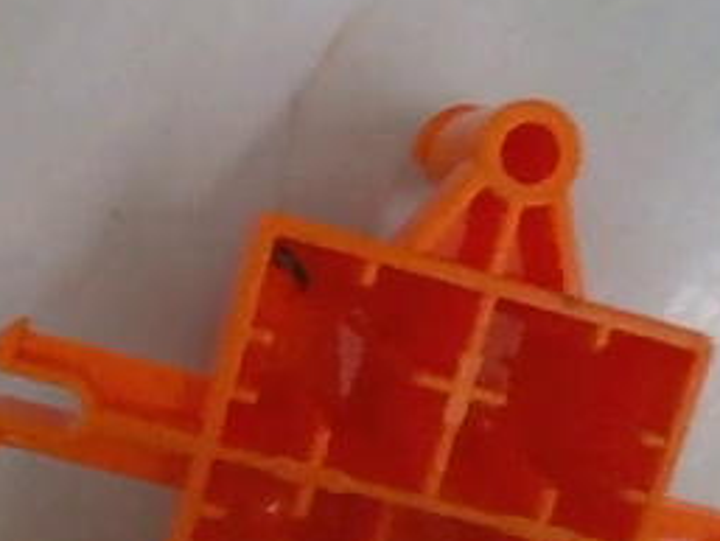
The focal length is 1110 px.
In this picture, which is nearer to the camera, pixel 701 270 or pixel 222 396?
pixel 222 396

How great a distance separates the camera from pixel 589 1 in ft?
0.312

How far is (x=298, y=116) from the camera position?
9.2 centimetres

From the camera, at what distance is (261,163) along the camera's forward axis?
0.092 m

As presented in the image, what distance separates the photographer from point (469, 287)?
72 mm

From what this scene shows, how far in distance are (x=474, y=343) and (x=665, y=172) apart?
0.034 metres

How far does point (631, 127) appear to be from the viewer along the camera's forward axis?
0.096m

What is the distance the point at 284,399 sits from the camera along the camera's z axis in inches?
3.03

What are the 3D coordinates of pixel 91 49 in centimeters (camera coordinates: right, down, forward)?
(-2.2, -1.8, 8.9)

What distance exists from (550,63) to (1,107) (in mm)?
45

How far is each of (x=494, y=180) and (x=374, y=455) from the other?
0.020 m

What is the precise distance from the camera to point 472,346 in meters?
0.072

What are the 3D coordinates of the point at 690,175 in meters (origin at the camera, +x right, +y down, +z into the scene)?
(0.028, -0.008, 0.098)

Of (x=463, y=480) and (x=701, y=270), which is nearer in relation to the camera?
(x=463, y=480)

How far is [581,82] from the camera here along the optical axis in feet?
0.313

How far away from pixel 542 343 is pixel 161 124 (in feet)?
0.117

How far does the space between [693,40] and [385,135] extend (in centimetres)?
2.7

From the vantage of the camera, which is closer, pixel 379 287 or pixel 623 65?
pixel 379 287

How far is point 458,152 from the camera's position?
0.080m

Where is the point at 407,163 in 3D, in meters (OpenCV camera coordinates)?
(0.004, -0.009, 0.094)

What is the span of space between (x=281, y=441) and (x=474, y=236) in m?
0.019
